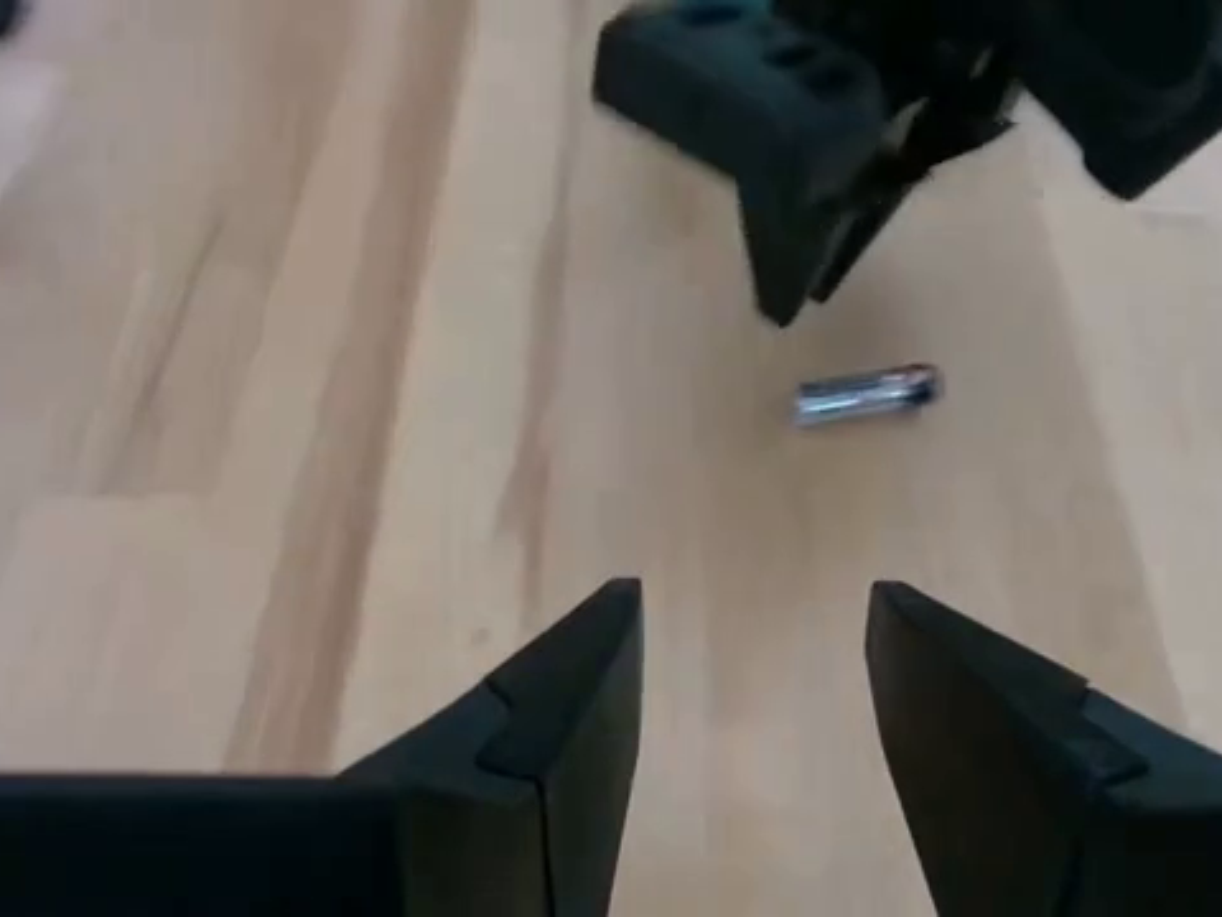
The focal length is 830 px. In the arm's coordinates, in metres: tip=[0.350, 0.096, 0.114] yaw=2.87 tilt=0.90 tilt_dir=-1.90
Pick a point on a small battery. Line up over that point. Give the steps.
Small battery: pixel (894, 390)
Going straight down, the gripper lands at: (688, 776)
Gap right in the image ~ 0.070 m
Gap up in the image ~ 0.126 m
Image right, in the arm's axes = (cos(yaw), sin(yaw)) = (cos(2.87), sin(2.87)) = (-0.963, 0.268)
Image up, in the arm's axes = (-sin(yaw), cos(yaw)) = (-0.268, -0.963)
Move = gap right * image right + gap up * image up = 0.070 * (-0.963, 0.268) + 0.126 * (-0.268, -0.963) = (-0.101, -0.103) m
Target = tip + move = (0.350, 0.096) + (-0.101, -0.103) = (0.249, -0.007) m
Distance to move = sqrt((-0.101)**2 + (-0.103)**2) = 0.144 m
Lined up before the move (within 0.02 m)? 0.144 >= 0.02, so no
